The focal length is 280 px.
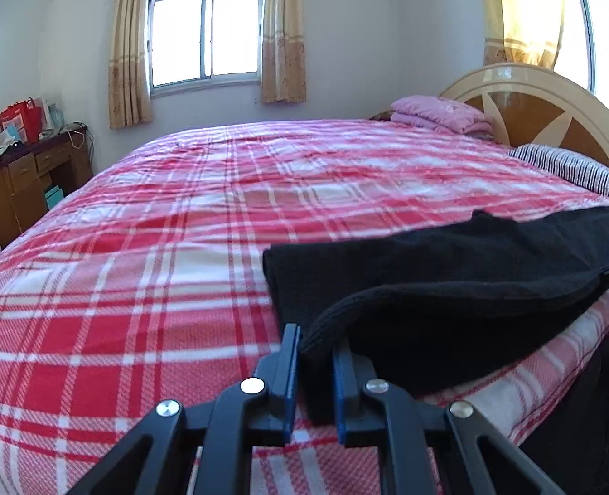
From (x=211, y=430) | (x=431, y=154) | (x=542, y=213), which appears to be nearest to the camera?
(x=211, y=430)

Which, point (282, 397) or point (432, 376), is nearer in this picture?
point (282, 397)

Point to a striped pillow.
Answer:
(571, 170)

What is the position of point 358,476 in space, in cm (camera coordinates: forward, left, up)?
(8.8, -2.2, -9.8)

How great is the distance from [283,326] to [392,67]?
9.191ft

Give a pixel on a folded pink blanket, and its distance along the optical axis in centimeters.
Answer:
[439,114], 126.1 centimeters

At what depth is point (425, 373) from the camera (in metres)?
0.122

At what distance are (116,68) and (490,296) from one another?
100.39 inches

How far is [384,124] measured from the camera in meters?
1.339

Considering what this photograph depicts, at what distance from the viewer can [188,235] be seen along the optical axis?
9.79 inches

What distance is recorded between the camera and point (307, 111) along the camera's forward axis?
7.216ft

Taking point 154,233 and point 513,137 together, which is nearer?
point 154,233

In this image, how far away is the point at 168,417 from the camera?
0.058 metres

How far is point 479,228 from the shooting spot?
0.253 metres

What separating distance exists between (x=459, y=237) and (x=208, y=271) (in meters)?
0.218

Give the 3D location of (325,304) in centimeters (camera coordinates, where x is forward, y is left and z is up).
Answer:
(15.5, -1.2, -3.3)

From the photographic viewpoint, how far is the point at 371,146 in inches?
28.21

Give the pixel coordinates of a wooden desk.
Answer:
[19,188]

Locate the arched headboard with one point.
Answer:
[548,106]

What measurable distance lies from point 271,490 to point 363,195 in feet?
1.128

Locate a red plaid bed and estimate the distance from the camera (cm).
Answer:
[140, 269], 18.8 cm

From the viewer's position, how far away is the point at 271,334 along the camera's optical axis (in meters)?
0.155
